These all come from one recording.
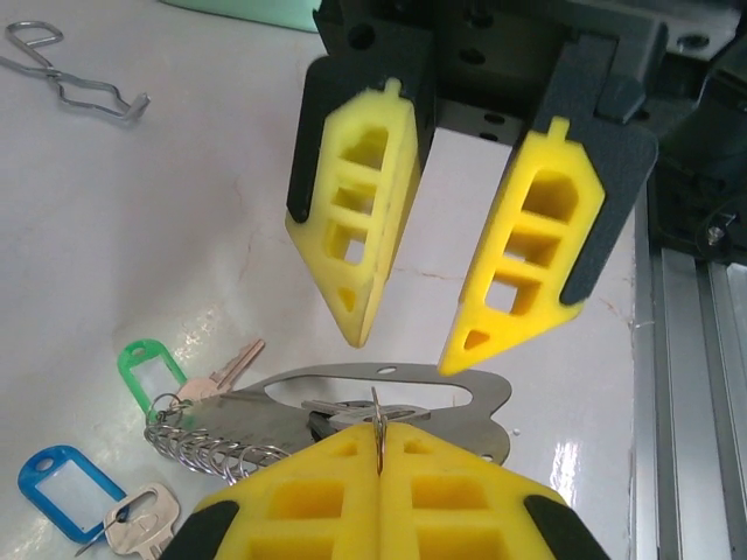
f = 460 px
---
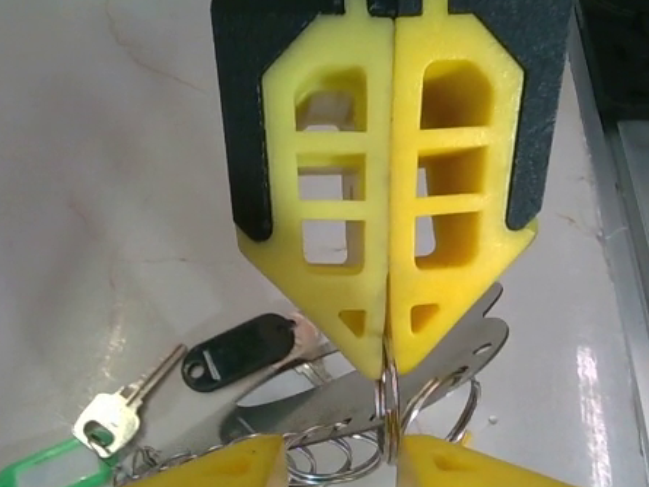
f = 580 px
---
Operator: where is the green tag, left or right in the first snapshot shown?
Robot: left
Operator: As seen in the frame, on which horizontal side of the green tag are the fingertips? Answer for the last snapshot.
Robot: right
